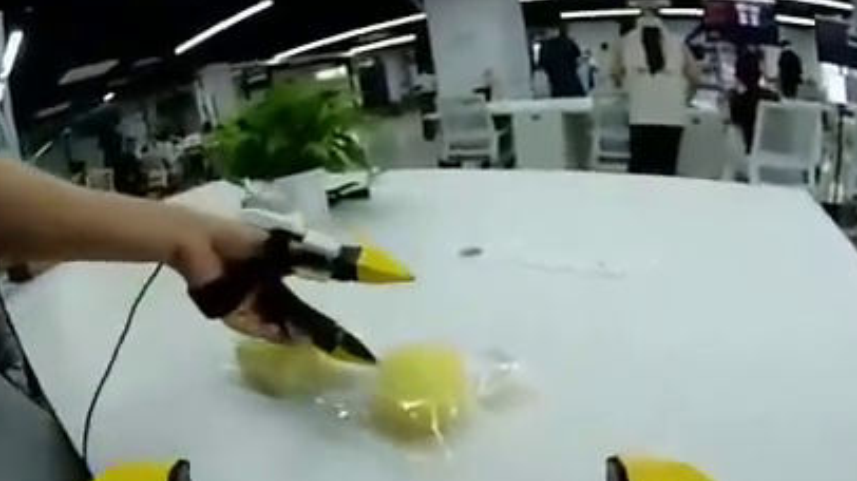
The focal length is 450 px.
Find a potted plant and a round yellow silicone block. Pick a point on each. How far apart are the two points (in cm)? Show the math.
Potted plant: at (296, 133), depth ≈ 87.0 cm
Round yellow silicone block: at (423, 391), depth ≈ 35.7 cm
Offset in the image plane ≈ 44.2 cm
Depth offset = 87.0 − 35.7 = 51.3 cm
Total distance = √(offset in the image plane² + depth offset²) = √(44.2² + 51.3²) = 67.7 cm
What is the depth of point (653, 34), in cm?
205.8
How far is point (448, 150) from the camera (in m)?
3.715
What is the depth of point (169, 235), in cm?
34.1
